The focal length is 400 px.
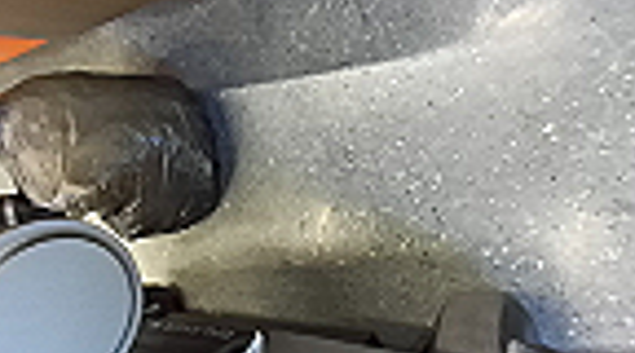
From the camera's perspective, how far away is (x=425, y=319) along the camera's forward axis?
46.8 cm

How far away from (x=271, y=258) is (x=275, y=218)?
0.206 ft

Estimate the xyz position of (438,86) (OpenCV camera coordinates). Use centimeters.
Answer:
(13.2, -9.9, 42.7)

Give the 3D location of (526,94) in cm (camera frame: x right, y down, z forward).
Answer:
(20.4, -8.0, 38.0)

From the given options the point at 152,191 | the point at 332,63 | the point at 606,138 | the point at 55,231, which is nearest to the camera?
the point at 55,231

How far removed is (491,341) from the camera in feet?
1.037

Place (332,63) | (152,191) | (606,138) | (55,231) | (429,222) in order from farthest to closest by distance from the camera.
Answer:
(152,191), (332,63), (429,222), (606,138), (55,231)

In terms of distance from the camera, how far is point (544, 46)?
36.7 cm

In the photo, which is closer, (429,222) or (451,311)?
(451,311)

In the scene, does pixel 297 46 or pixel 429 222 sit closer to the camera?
pixel 429 222

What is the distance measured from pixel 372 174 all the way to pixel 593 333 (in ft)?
0.887

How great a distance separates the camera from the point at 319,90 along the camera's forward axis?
512 mm

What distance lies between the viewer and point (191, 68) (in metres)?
0.643

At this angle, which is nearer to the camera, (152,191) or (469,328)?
(469,328)

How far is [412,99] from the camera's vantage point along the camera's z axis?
445mm

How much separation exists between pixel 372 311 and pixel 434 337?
6.64 inches

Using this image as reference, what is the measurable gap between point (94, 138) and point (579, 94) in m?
0.527

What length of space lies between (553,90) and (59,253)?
44.4 cm

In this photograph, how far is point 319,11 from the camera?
49.6cm

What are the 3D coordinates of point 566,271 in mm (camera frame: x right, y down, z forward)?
(240, 92, 377)

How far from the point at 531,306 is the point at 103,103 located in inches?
21.28

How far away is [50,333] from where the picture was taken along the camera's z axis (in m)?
0.292

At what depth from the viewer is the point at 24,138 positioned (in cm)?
47.3
